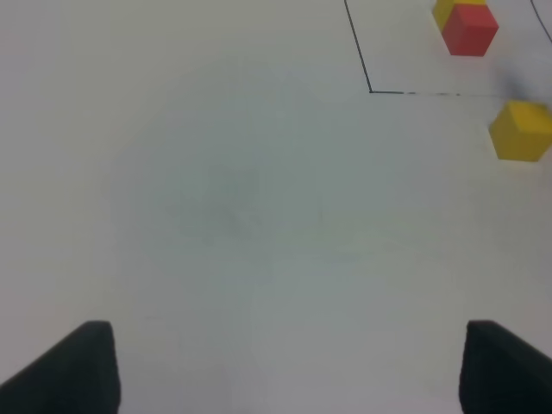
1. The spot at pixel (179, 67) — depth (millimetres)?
526 millimetres
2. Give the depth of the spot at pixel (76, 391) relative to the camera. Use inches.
3.9 inches
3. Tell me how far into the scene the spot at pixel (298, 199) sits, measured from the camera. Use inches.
17.5 inches
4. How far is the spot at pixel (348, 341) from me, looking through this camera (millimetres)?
372 millimetres
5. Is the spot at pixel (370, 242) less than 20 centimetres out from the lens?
Nope
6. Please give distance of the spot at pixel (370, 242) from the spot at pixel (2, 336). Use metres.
0.273 metres
